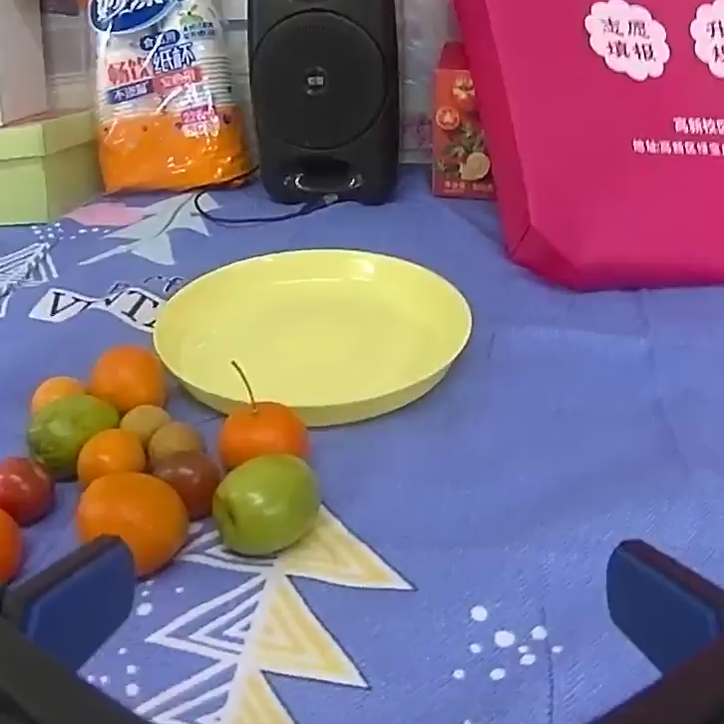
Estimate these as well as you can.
**Would the green apple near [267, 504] be narrow enough for fingers opened to 2.6 inches?**
Yes

**Tell me if the yellow plate near [345, 337] is up or down from the green apple in this photo.**
Up

**To end up at the yellow plate near [345, 337], does the green apple have to move farther from the camera or closer to it?**
Farther

